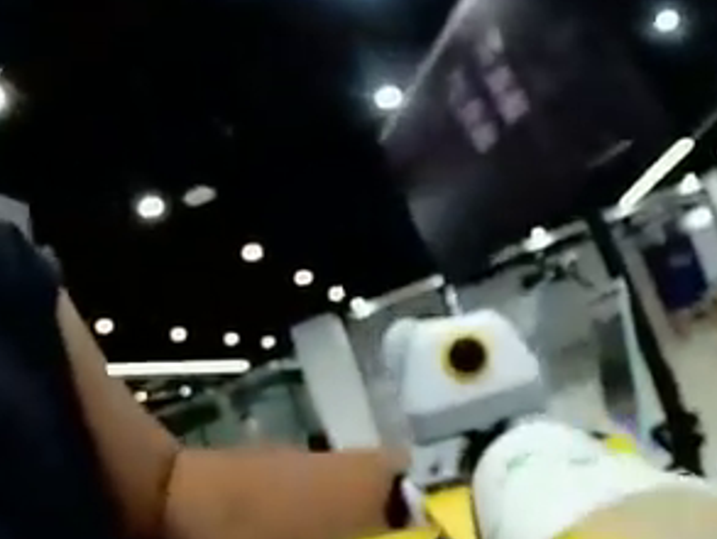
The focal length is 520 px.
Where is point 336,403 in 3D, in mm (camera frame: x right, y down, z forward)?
(-321, 1709, 6594)

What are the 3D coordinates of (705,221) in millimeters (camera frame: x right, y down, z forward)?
(3881, -611, 4915)

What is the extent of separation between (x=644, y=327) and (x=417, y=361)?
0.602 m

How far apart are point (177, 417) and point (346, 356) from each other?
8.115ft

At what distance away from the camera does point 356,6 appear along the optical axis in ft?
7.642

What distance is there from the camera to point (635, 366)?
1.887ft

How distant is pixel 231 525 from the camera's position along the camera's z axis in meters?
0.375

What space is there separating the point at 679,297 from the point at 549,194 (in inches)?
222.51

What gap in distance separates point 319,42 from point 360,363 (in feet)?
15.864

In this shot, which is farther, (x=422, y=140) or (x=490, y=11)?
(x=422, y=140)

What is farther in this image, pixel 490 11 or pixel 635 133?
pixel 490 11

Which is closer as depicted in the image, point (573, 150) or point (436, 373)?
point (436, 373)

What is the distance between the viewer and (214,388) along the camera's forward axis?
6624 millimetres

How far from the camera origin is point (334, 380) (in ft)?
21.830

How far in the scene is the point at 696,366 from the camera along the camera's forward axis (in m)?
4.728

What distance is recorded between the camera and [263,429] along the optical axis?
659.9cm

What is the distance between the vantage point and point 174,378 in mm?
6619
